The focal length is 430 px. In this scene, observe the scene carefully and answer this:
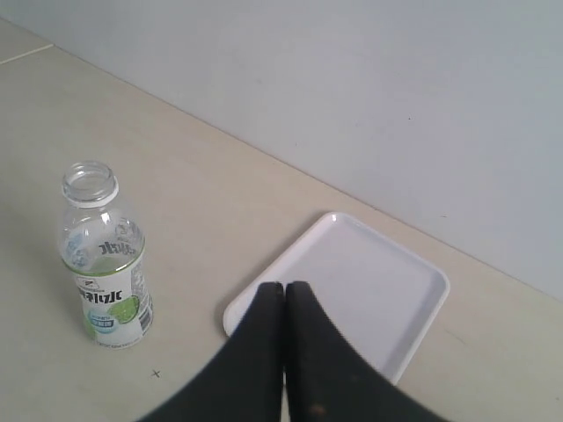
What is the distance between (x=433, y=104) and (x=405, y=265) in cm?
21.8

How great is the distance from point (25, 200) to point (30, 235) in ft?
0.225

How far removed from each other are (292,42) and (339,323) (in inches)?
14.77

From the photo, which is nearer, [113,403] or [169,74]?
[113,403]

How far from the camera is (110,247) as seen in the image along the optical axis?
1.183 ft

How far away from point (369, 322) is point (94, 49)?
0.737 meters

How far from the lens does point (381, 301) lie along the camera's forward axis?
1.805 ft

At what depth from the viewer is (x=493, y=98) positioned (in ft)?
1.602

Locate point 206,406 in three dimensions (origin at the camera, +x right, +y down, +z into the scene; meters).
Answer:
(-0.011, 0.031, 0.064)

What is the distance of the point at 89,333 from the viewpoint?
47.1 centimetres

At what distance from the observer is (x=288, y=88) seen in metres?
0.646

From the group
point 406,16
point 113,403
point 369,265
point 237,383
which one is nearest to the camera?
point 237,383

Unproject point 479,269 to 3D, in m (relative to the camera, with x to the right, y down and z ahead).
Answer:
(0.279, 0.105, 0.611)

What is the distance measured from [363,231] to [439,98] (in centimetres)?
21.3

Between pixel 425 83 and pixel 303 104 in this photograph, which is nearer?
pixel 425 83

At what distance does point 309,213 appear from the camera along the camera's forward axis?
25.86 inches

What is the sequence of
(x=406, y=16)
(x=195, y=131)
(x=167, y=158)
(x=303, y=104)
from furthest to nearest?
(x=195, y=131) → (x=167, y=158) → (x=303, y=104) → (x=406, y=16)

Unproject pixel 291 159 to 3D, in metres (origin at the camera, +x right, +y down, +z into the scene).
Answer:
(0.019, -0.059, 0.726)

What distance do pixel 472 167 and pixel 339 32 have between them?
23.9cm

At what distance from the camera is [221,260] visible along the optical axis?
57.3cm

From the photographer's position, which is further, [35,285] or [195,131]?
[195,131]

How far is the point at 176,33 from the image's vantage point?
2.349 feet

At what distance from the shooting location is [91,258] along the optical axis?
1.172 feet
